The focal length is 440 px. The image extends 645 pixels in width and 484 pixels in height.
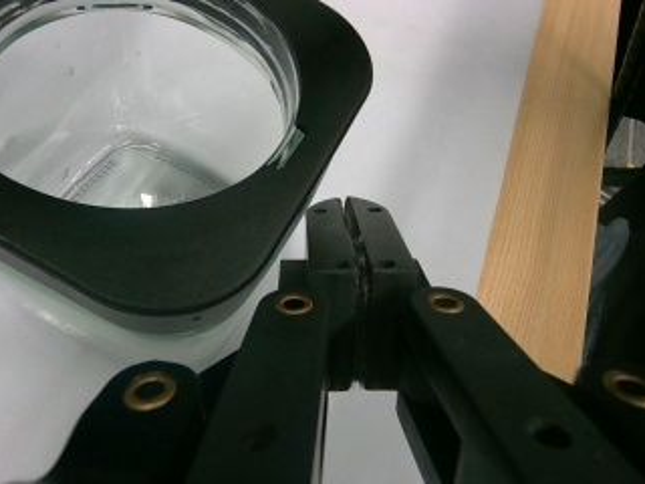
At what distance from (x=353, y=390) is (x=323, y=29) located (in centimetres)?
11.0

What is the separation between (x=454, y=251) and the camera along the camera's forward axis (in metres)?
0.185

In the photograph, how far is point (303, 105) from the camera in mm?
80

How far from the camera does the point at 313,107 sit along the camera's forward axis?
0.080m

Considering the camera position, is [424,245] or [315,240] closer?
[315,240]

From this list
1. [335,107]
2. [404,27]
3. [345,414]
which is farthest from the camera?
[404,27]

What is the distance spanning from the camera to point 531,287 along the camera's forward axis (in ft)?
0.647

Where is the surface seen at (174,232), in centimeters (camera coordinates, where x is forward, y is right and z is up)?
(6.2, -2.1, 0.1)

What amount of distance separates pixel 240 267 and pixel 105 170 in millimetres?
114

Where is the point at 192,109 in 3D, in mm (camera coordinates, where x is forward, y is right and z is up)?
(175, -53, 53)

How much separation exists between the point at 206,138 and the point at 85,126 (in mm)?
43

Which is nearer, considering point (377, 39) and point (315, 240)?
point (315, 240)

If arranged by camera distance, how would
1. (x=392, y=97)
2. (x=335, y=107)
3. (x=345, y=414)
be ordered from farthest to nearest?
(x=392, y=97) → (x=345, y=414) → (x=335, y=107)

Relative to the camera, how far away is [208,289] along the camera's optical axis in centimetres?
6.1

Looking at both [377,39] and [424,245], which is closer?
[424,245]

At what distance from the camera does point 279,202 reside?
0.070 metres

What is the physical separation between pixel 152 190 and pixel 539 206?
0.596ft

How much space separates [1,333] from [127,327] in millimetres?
89

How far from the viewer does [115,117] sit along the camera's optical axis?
16.3 cm

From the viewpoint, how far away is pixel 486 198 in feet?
0.669

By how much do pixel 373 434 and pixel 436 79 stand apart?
178 millimetres

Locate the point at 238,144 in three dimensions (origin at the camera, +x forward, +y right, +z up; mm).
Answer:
(175, -34, 39)

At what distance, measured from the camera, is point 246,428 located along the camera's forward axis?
3.7cm
